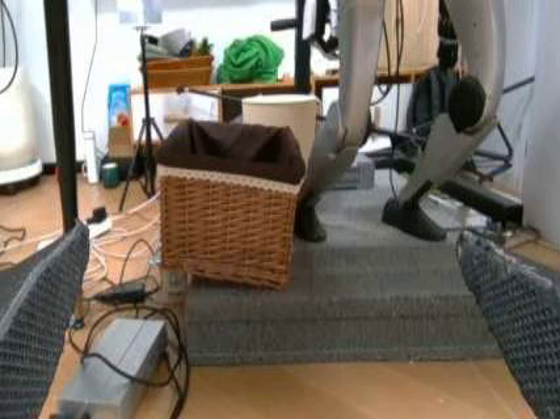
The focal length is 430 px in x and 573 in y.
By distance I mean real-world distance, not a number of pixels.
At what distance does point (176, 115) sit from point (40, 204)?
2.528ft

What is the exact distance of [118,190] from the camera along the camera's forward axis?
2.164 m

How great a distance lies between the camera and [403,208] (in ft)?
4.179

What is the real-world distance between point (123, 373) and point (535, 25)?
1.813 metres

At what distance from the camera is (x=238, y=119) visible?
2.293 m

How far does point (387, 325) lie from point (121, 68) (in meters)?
2.094

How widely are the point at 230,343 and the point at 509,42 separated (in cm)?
167.3

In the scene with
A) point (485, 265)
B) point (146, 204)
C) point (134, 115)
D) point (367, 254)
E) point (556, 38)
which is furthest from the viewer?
point (134, 115)

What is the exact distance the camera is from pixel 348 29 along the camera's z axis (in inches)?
38.74

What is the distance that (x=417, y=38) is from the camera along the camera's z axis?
7.740 feet

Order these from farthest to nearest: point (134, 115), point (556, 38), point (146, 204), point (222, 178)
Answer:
point (134, 115) → point (146, 204) → point (556, 38) → point (222, 178)

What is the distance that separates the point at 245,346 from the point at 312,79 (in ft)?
5.256

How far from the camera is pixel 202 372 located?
2.935 ft

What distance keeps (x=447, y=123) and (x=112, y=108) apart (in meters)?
1.852

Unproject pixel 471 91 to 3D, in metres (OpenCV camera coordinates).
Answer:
(0.441, -0.206, 1.055)

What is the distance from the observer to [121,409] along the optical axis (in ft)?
2.416

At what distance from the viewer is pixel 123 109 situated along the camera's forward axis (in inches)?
90.80

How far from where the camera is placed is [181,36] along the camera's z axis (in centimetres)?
221.4

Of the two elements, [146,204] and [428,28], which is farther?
[428,28]

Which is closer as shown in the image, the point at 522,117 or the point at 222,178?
the point at 222,178

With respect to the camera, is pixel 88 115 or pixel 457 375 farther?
pixel 88 115

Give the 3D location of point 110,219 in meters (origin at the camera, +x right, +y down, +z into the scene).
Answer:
(-0.718, 0.030, 1.724)

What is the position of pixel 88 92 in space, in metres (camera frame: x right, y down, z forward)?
(-1.158, -0.534, 2.457)
